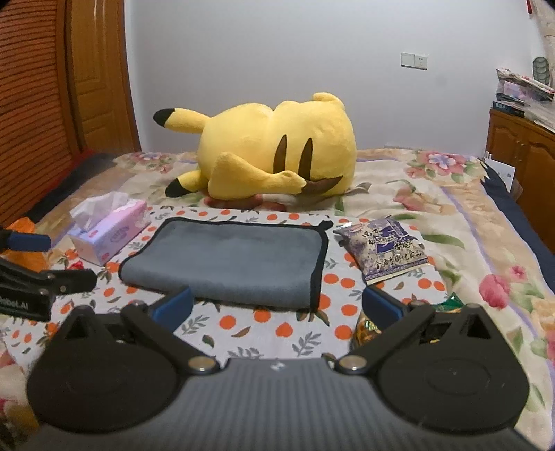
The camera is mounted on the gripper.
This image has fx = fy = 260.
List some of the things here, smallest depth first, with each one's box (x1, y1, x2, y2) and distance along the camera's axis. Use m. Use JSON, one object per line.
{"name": "gray cloth", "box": [119, 218, 332, 310], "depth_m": 0.354}
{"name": "pink tissue box", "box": [68, 199, 150, 266], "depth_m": 0.360}
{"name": "yellow Pikachu plush toy", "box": [153, 93, 356, 200], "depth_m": 0.541}
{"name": "white wall switch", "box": [414, 55, 427, 70], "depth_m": 1.131}
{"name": "white wall switch", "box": [401, 52, 415, 67], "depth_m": 1.148}

